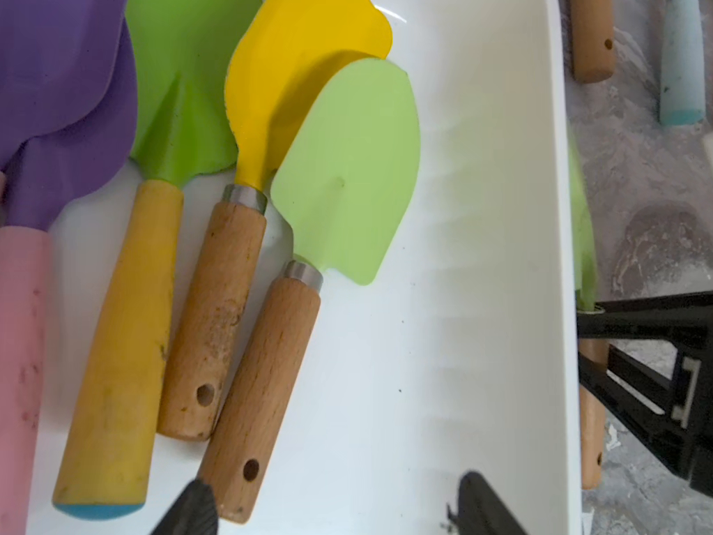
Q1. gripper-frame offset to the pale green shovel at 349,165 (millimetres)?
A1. 5 mm to the right / 22 mm up / 125 mm forward.

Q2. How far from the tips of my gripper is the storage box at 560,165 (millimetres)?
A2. Approximately 142 mm.

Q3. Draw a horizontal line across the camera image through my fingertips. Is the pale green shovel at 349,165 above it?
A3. Yes.

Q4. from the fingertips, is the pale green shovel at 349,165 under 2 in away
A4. no

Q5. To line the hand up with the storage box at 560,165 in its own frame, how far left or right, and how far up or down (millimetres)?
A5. 86 mm to the right / 28 mm up.

